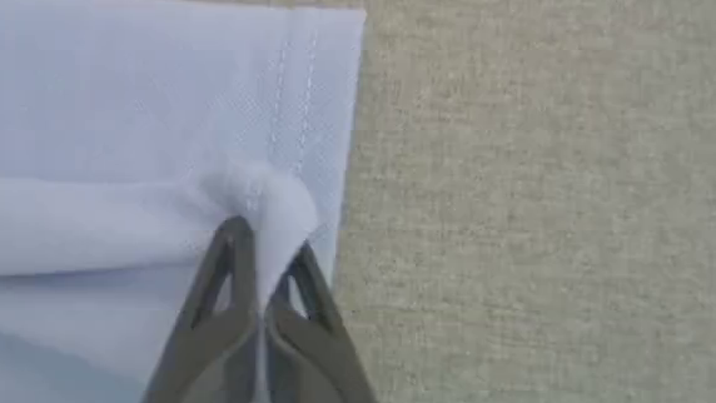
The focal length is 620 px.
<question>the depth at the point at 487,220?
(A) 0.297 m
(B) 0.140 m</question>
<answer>B</answer>
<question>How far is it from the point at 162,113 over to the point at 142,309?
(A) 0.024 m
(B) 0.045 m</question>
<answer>B</answer>
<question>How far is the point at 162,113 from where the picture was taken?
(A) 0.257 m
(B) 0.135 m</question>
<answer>B</answer>
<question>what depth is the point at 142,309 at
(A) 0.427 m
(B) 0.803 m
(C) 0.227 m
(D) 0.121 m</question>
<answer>D</answer>
